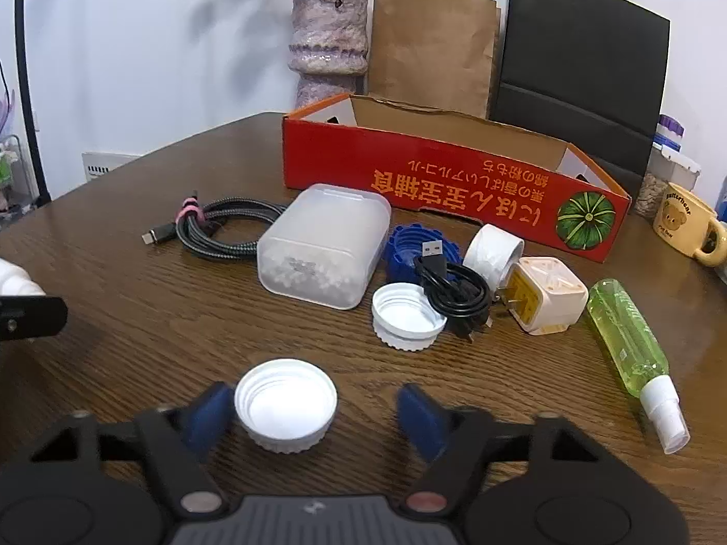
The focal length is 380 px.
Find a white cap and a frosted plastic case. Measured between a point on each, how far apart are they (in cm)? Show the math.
White cap: pixel (405, 321), depth ≈ 19.0 cm
Frosted plastic case: pixel (319, 254), depth ≈ 20.3 cm
Difference across the image ≈ 5.6 cm
Depth difference = 20.3 − 19.0 = 1.3 cm
Straight-line distance = √(difference across the image² + depth difference²) = √(5.6² + 1.3²) = 5.7 cm
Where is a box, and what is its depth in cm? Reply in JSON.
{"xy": [516, 179], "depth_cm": 27.5}
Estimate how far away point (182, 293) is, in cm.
22.3
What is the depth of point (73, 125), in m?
1.00
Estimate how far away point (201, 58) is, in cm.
71.1
